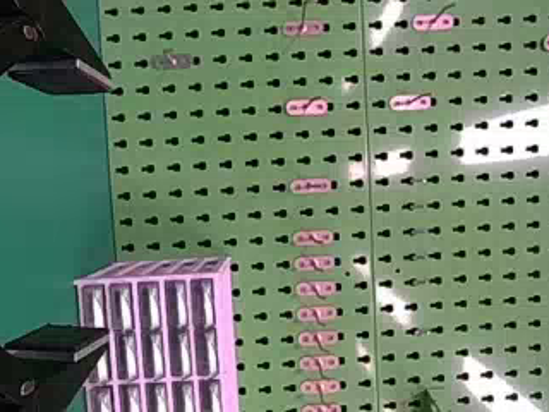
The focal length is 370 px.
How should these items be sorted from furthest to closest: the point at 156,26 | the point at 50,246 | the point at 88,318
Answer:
the point at 156,26, the point at 88,318, the point at 50,246

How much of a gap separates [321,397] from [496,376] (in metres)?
0.35

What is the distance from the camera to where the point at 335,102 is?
0.70 m

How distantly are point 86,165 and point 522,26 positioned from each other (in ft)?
2.74

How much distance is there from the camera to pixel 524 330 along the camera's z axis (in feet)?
2.37

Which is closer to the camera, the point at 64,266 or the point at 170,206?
the point at 64,266

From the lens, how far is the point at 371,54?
72.2 cm

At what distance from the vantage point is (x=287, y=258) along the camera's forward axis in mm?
712

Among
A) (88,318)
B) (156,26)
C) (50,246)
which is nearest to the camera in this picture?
(50,246)

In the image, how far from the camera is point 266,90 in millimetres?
697

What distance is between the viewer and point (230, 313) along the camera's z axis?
68.5 centimetres

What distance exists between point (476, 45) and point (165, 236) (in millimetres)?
709

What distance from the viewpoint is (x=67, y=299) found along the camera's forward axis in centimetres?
54.0

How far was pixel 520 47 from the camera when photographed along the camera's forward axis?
696mm

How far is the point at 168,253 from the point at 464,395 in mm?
649

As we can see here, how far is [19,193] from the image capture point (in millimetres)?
451

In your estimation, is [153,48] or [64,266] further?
[153,48]

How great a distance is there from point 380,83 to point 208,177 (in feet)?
1.21

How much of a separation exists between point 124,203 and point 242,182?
8.97 inches

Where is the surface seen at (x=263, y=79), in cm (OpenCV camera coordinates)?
(-2.1, -23.7, 69.6)

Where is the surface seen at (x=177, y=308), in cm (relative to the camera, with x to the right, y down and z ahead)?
(-14.6, 15.4, 55.9)

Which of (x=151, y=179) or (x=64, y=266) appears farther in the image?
(x=151, y=179)

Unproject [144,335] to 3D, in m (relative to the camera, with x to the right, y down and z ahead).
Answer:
(-0.197, 0.198, 0.564)
